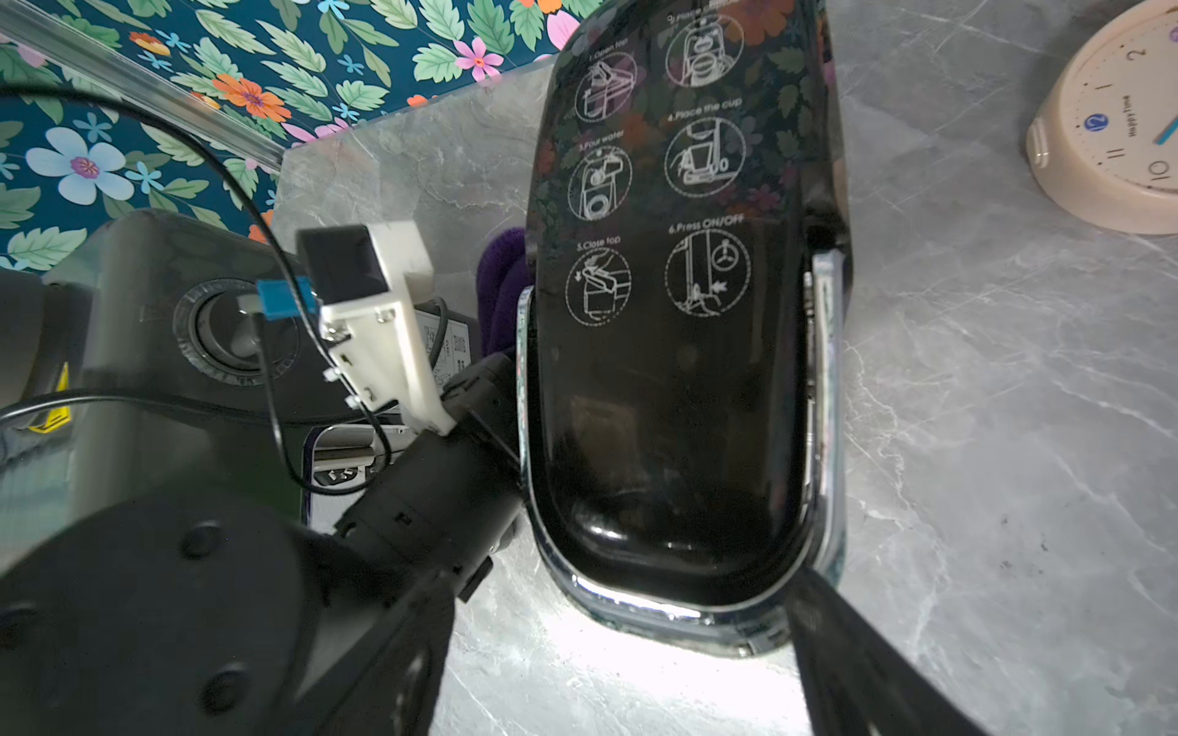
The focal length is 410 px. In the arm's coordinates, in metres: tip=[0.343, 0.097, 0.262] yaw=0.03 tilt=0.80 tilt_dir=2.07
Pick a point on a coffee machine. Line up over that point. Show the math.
Coffee machine: at (669, 382)
Where the gripper would land: (747, 505)
Offset right in the picture ≈ 0.011 m (as if seen from straight overhead; perspective puts the point's pixel left of the landing spot)
Offset up in the picture ≈ 0.048 m
Picture right, in the arm's axes = (cos(yaw), sin(yaw)) = (cos(0.03), sin(0.03)) = (1.000, 0.030)
Picture up, in the arm's axes = (-sin(yaw), cos(yaw)) = (-0.030, 1.000)
Move = offset right × picture right + offset up × picture up = 0.011 × (1.000, 0.030) + 0.048 × (-0.030, 1.000) = (0.010, 0.048) m
Target = tip + move = (0.343, 0.097) + (0.010, 0.048) = (0.353, 0.145) m
Length of the move = √(0.010² + 0.048²) = 0.049 m
Lined up already (within 0.02 m)? 0.049 ≥ 0.02, so no
